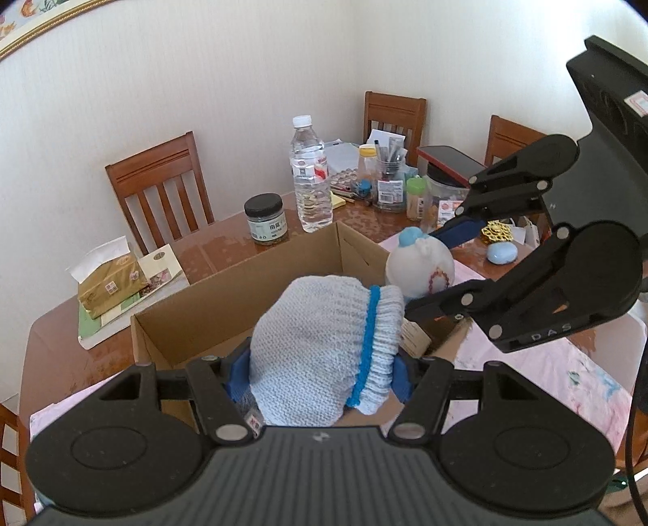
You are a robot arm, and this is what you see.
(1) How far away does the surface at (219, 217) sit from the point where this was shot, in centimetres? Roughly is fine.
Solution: The depth is 131 cm.
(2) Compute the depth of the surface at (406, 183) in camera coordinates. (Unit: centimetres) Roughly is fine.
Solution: The depth is 55 cm.
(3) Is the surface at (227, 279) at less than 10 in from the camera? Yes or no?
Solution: no
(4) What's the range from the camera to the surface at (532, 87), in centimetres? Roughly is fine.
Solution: Estimated at 69 cm.
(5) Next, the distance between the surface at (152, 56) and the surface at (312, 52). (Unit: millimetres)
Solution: That's roughly 723 mm.
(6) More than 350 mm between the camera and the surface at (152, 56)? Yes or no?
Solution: yes
